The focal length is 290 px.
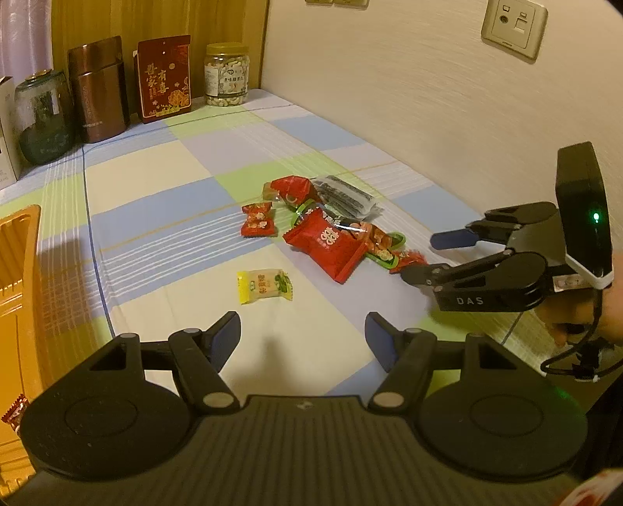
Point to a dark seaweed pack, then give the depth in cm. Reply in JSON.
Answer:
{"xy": [345, 197], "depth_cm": 32.3}

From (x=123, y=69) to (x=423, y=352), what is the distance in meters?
0.601

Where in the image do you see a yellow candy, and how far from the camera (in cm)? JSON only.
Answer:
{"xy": [265, 286], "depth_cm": 23.5}

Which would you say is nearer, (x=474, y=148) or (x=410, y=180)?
(x=474, y=148)

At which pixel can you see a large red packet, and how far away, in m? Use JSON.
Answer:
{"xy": [331, 243], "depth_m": 0.259}

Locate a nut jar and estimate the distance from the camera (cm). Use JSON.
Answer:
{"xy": [228, 74], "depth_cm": 51.2}

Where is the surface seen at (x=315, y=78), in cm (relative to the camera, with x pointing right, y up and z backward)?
(2.6, 35.3, -54.0)

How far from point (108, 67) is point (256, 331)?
505mm

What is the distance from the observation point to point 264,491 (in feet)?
0.116

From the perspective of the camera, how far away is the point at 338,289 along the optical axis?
0.254 m

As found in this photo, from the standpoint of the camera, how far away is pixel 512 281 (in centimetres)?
15.5

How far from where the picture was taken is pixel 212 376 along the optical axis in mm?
70

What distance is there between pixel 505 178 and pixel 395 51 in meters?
0.265

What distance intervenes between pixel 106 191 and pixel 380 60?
471 millimetres

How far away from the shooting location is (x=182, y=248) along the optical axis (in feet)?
0.873

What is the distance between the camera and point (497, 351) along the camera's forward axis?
72mm

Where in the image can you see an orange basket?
[20, 273]

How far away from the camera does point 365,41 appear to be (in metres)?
0.414

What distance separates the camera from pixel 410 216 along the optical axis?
350 mm

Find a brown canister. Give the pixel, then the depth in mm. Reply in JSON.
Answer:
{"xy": [99, 90], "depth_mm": 362}

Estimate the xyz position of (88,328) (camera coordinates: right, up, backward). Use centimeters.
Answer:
(-18.1, -7.0, -18.8)

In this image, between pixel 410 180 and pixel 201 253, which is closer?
pixel 201 253
